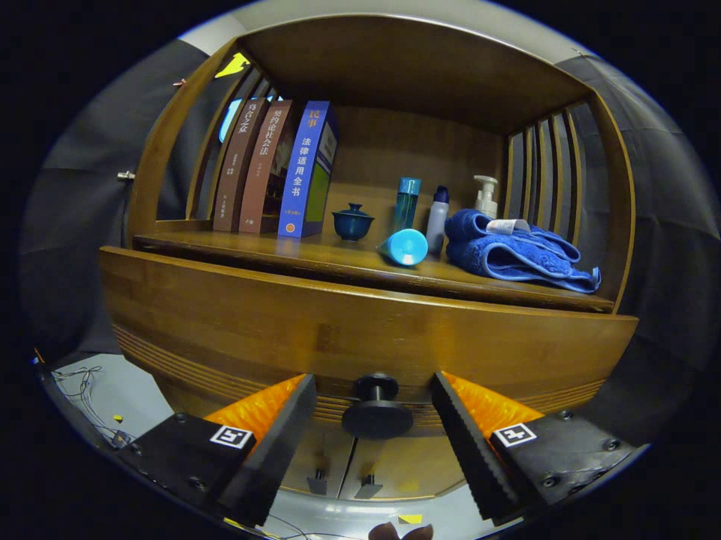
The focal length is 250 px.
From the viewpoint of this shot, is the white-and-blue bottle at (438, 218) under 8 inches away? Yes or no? No
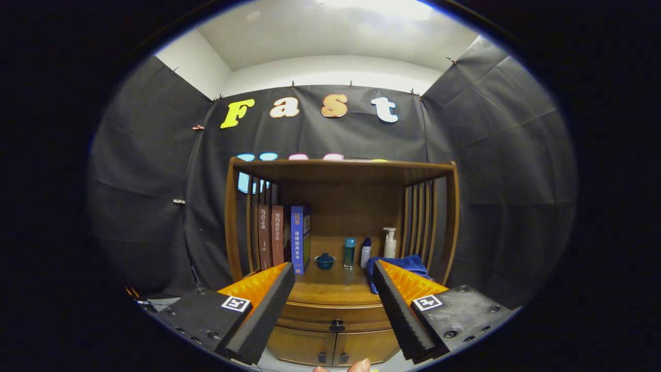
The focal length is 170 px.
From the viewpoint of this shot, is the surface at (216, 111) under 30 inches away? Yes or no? No
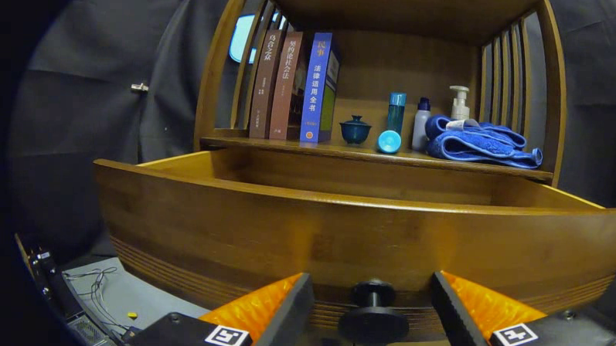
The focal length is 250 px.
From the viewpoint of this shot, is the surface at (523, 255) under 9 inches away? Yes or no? Yes
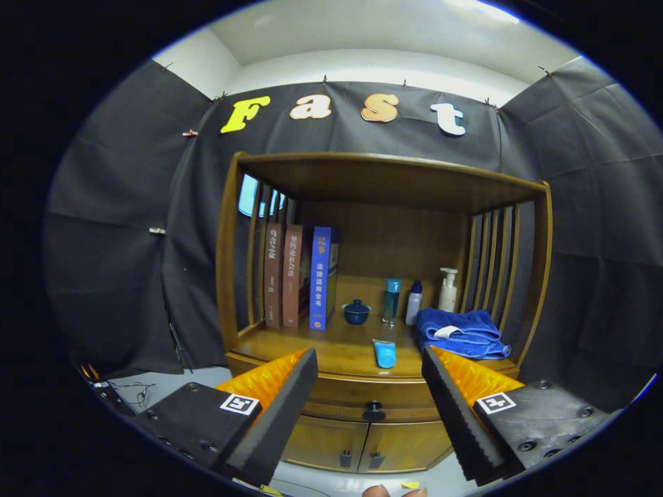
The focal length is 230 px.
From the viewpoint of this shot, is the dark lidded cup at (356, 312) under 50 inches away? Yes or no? Yes
